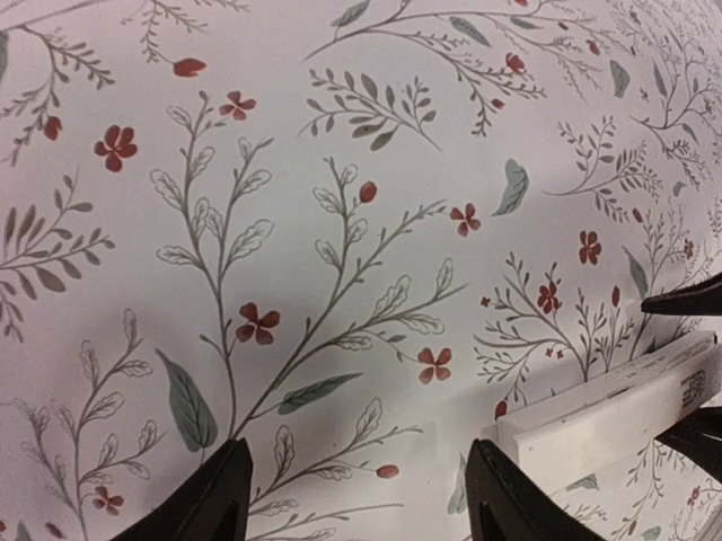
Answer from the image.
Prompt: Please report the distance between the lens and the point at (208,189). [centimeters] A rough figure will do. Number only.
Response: 12

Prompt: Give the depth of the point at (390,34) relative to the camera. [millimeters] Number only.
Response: 141

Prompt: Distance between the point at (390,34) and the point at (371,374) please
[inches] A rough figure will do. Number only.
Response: 5

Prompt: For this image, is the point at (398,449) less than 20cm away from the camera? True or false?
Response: true

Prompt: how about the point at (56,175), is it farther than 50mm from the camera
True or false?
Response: true

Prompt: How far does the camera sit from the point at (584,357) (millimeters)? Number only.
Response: 148

